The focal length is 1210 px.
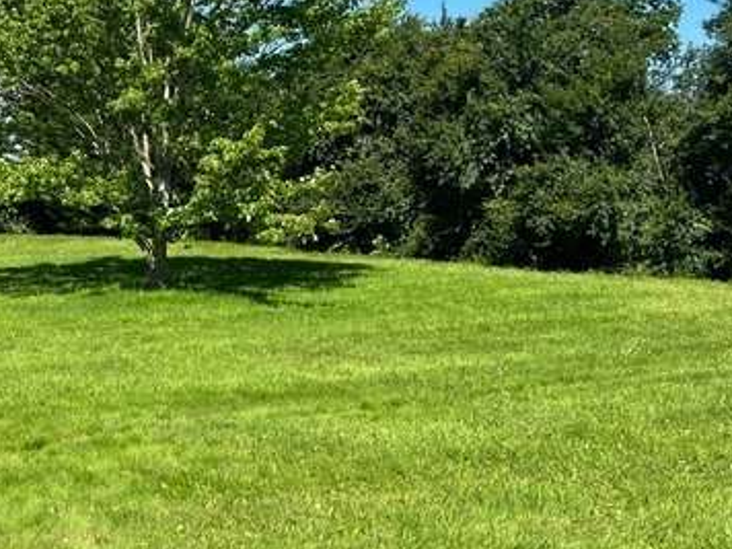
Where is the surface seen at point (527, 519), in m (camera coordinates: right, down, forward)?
(0.75, 1.16, 6.08)

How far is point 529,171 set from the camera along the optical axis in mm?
26012

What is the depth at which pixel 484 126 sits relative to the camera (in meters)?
26.9

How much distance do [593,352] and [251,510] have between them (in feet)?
19.6

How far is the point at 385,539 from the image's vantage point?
5.70 meters

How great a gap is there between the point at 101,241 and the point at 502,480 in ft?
69.8

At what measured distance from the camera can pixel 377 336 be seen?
1233 cm

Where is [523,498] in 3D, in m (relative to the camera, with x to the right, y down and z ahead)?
(0.78, 1.13, 6.45)

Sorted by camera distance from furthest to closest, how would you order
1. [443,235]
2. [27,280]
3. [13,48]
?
[443,235] > [27,280] > [13,48]

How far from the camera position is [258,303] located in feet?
48.4

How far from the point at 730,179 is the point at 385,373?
15928mm

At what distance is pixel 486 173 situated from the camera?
2729cm

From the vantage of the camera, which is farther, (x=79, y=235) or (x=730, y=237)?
(x=79, y=235)

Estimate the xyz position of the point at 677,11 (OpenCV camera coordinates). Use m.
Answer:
(7.77, -6.67, 31.54)

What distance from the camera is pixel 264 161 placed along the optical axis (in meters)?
15.3

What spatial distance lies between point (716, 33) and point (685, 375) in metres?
15.9

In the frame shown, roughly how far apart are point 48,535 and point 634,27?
945 inches

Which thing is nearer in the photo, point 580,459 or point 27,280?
point 580,459

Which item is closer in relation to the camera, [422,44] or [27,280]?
[27,280]

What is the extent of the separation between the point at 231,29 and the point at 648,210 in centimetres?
1237

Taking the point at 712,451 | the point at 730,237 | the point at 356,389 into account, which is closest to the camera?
the point at 712,451

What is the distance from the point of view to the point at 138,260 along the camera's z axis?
20537mm

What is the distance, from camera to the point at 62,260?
21013mm
